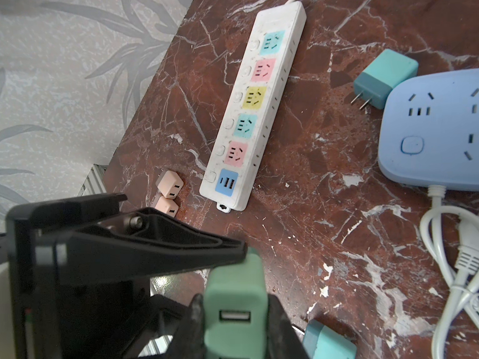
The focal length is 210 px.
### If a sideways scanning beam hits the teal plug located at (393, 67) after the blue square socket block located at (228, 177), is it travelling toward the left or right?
right

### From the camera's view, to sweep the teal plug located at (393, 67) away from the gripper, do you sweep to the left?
no

